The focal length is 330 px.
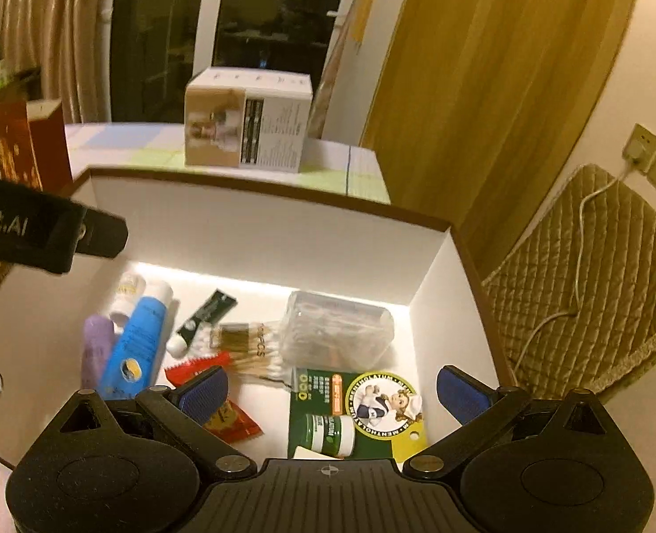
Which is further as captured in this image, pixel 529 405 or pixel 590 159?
pixel 590 159

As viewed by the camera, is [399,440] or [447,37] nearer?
[399,440]

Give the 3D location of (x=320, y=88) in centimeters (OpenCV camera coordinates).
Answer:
(-3.5, -79.7, 133.3)

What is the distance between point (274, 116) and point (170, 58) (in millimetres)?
1909

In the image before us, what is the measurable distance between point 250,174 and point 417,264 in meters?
0.30

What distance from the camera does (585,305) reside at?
48.9 cm

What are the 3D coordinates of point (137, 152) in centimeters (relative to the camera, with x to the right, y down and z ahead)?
(-32.9, -20.3, 48.3)

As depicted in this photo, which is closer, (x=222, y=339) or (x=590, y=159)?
(x=222, y=339)

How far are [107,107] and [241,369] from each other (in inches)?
75.67

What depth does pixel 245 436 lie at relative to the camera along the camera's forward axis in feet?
0.72

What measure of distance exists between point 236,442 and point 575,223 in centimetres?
70.9

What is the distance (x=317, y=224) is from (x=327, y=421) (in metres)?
0.16

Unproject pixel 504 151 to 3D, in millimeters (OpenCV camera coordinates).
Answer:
(393, -263, 638)

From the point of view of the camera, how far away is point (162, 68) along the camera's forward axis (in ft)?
5.41

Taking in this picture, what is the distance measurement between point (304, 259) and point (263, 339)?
86 millimetres

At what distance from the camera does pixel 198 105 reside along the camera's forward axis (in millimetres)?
405

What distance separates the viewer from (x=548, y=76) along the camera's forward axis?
1.639 feet

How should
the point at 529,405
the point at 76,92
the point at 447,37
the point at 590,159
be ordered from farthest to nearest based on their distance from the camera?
the point at 76,92 > the point at 590,159 > the point at 447,37 > the point at 529,405

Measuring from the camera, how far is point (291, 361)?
0.872ft

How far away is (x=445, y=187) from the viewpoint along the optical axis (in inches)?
27.94

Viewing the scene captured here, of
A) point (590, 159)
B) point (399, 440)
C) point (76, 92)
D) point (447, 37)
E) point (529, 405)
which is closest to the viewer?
point (529, 405)

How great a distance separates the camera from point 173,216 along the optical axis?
278 millimetres

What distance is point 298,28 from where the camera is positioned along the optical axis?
4.243 feet
